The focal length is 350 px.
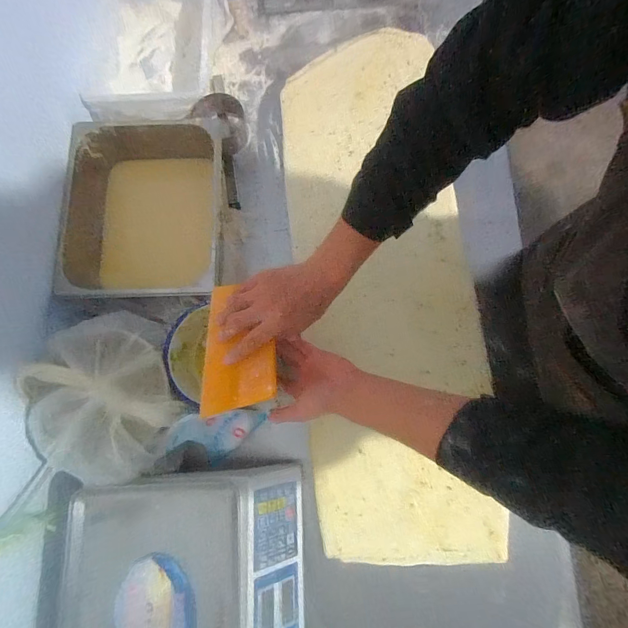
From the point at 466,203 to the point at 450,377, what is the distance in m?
0.345

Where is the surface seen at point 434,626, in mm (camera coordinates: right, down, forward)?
(200, 517, 577)

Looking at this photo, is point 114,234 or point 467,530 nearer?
point 467,530

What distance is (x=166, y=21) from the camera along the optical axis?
30.81 inches

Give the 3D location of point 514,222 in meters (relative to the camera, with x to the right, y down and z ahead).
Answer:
(0.384, -0.176, 0.668)

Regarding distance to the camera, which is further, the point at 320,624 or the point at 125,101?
the point at 125,101

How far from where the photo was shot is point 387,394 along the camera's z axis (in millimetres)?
427

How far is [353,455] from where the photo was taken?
1.937 ft

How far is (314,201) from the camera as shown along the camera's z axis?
2.242 ft

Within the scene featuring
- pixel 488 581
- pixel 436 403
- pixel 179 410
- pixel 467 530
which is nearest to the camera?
pixel 436 403

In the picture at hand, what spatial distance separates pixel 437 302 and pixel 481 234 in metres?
0.178

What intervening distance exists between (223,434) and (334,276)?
0.310 meters

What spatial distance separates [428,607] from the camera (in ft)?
1.974

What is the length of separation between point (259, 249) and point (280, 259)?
0.146 feet

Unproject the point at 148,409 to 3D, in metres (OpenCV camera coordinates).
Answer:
(-0.232, 0.134, 0.490)

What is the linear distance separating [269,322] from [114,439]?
26.1 cm

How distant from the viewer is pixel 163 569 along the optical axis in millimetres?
477

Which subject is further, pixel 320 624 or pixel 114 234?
pixel 114 234

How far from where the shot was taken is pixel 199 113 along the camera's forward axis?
0.681 metres

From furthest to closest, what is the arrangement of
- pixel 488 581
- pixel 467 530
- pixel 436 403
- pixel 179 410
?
pixel 488 581
pixel 467 530
pixel 179 410
pixel 436 403

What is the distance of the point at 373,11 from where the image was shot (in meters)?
0.788

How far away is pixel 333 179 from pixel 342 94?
0.201 meters

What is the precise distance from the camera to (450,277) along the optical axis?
65.6 cm
